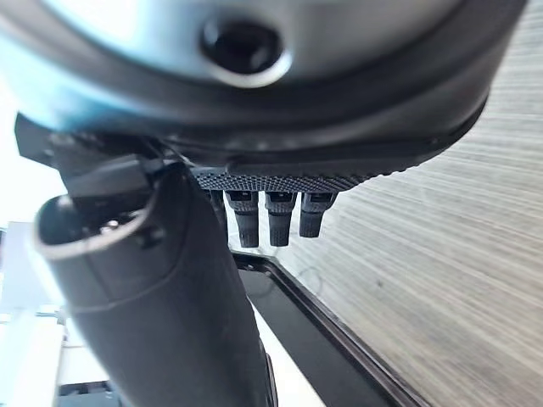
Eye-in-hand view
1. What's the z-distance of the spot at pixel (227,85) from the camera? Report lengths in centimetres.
approximately 4.6 centimetres
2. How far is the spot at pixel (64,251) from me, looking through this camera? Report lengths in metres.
approximately 0.049 metres
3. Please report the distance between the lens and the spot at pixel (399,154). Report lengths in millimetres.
approximately 63 millimetres
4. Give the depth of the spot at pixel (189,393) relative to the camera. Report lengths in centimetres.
approximately 6.3 centimetres
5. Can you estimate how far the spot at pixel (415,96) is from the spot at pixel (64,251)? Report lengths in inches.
approximately 3.0 inches
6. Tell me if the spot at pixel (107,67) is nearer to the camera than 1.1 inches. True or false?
false
